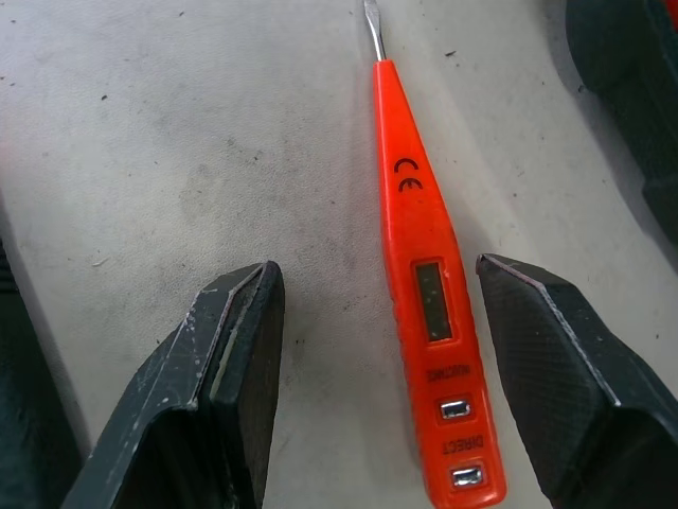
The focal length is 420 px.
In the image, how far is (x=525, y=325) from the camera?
0.081 m

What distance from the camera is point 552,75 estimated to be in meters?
0.114

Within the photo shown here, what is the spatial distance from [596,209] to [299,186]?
0.079 metres

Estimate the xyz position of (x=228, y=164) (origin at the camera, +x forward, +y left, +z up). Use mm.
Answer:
(102, 27, 22)

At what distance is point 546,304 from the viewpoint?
0.072 meters

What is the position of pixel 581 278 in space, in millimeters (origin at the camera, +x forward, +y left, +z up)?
(107, -62, -6)

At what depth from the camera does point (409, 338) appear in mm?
97

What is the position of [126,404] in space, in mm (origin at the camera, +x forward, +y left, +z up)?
(58, 30, -21)

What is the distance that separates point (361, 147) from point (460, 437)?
7.2 centimetres

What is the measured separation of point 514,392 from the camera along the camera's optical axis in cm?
9.0

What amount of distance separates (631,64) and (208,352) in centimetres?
11.5

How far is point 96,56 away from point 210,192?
44mm

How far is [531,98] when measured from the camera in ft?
0.370

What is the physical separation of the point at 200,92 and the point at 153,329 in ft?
0.192

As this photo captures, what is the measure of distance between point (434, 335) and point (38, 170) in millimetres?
101

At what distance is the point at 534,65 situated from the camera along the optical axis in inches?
4.49

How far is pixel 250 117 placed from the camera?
0.340 feet

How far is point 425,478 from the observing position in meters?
0.096
